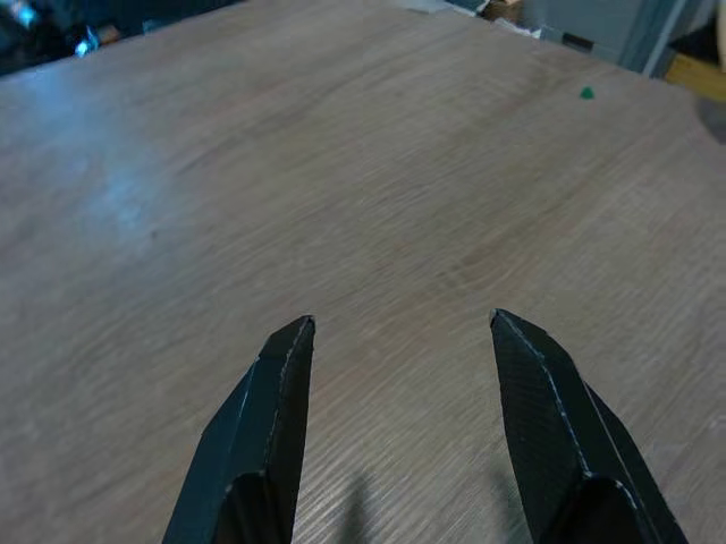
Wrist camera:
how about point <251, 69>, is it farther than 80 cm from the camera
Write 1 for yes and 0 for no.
0
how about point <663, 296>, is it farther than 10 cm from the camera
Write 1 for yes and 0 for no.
1
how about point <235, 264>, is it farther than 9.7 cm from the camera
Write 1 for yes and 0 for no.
1
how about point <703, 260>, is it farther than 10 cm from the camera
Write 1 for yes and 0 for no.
1
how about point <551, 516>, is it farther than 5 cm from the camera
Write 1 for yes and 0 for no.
1
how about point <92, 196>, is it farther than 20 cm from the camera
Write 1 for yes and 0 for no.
1
